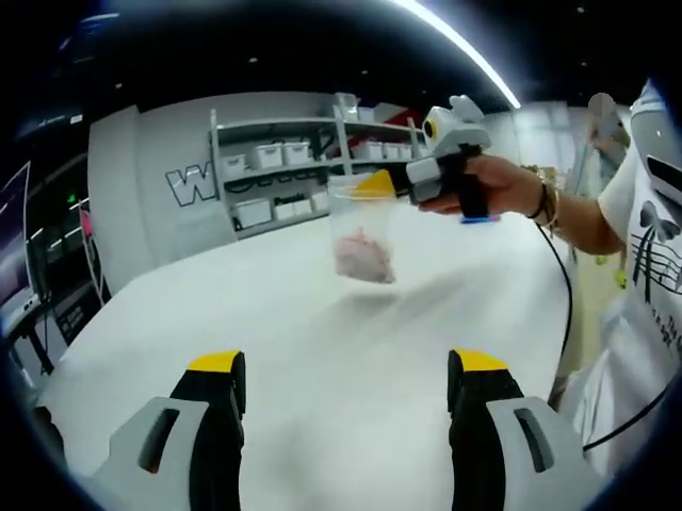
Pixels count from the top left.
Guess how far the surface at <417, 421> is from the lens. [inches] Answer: approximately 4.3 in
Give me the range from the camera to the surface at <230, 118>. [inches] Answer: approximately 107.1 in
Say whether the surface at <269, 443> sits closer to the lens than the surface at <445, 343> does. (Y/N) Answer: Y
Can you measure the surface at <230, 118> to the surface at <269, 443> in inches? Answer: approximately 153.6 in
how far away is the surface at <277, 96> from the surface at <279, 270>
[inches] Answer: approximately 154.7 in
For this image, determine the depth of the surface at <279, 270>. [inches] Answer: approximately 18.8 in
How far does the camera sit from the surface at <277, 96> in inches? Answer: approximately 119.7 in
